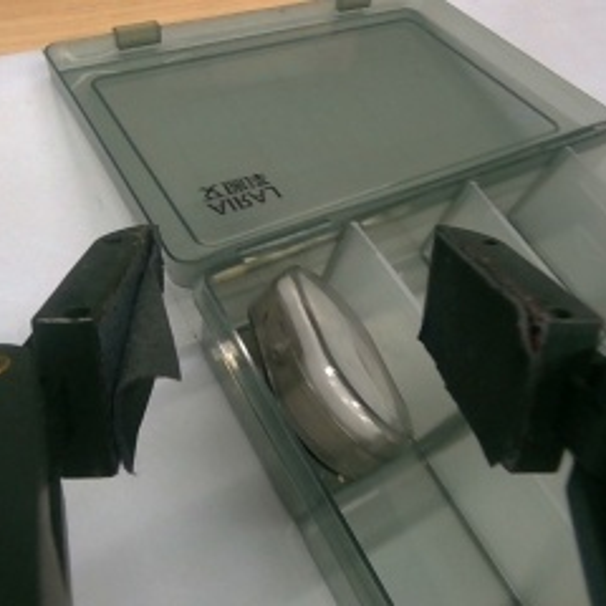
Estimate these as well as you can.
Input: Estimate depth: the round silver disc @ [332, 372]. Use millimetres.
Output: 132
